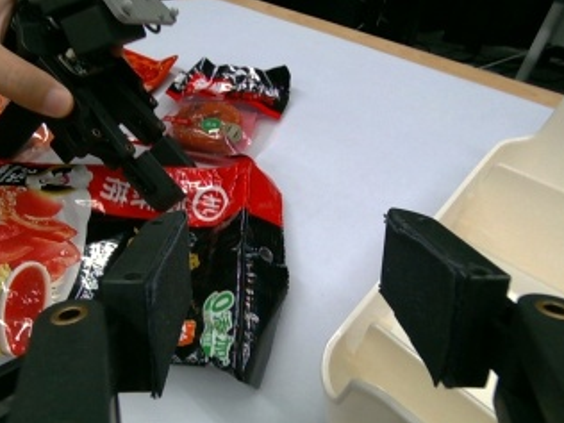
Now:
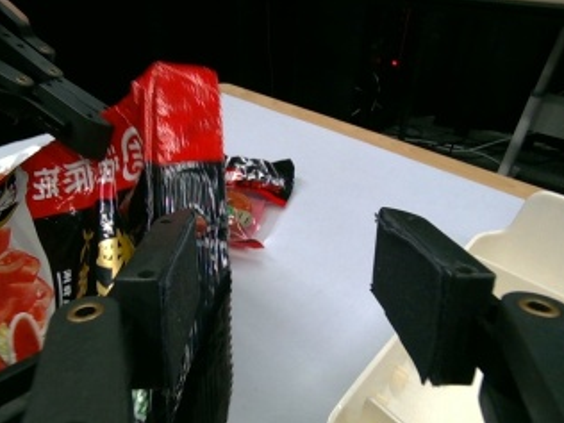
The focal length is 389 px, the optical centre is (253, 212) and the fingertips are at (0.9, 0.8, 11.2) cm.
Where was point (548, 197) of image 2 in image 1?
out of view
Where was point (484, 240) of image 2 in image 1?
[507, 148]
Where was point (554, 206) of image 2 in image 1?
out of view
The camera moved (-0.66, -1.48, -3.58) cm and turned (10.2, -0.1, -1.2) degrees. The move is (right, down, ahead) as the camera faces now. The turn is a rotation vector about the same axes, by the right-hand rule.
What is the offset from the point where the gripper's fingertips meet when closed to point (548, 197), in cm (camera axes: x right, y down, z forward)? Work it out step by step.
Same point in image 1: out of view, so can't triangulate
Depth ≈ 26.0 cm
Right of the camera ≈ 20.0 cm
Down from the camera ≈ -1.0 cm
Offset = (right, down, depth) - fingertips = (20.0, -1.0, 26.0) - (0.9, 0.8, 11.2) = (19.1, -1.8, 14.8) cm
Between the fingers? no
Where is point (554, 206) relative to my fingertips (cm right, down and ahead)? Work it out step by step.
Same point in image 1: out of view, so can't triangulate
Depth ≈ 26.0 cm
Right of the camera ≈ 20.3 cm
Down from the camera ≈ -0.4 cm
Offset = (right, down, depth) - fingertips = (20.3, -0.4, 26.0) - (0.9, 0.8, 11.2) = (19.4, -1.2, 14.8) cm
Between the fingers? no
